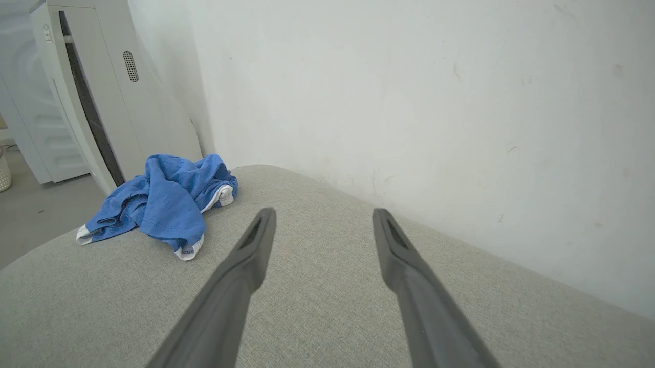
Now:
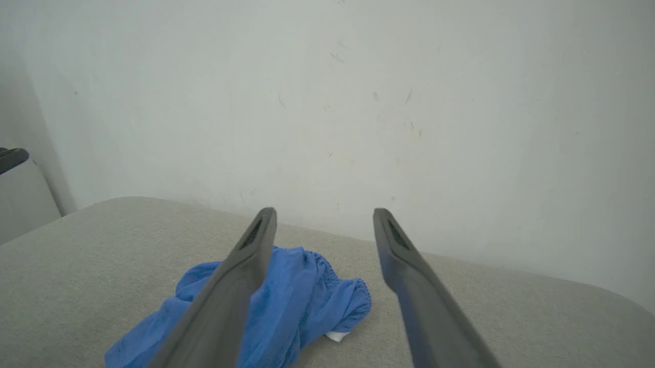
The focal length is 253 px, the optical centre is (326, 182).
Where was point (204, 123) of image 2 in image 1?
[349, 96]
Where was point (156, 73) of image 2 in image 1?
[308, 38]
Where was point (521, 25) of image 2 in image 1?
out of view
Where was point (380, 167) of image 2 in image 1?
[592, 181]
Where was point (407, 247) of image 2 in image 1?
on the gripper
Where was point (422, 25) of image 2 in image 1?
out of view
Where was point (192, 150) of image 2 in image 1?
[330, 124]
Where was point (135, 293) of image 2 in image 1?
[281, 288]
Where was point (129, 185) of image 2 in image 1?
[264, 151]
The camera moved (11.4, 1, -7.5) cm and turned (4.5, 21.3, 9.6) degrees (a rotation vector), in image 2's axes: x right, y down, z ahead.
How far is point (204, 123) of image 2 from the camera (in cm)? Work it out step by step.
Same point in image 1: (349, 96)
Lens distortion: small
Corrected for the turn = (349, 96) rotated by (-4.5, -21.3, -9.6) degrees = (240, 120)
Parallax in x = 240 - 204 = 36 px
Pixels from centre = 240 - 326 = -86 px
Depth = (focal length * move right - pixels from centre * move ahead) / parallax = (253 * 11.4 - (-86) * (-7.5)) / 36 = (2884.2 - 645) / 36 = 2239.2 / 36 = 62.2 cm
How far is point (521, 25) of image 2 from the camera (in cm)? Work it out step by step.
Same point in image 1: out of view, so can't triangulate
Estimated depth ~ 39.4 cm
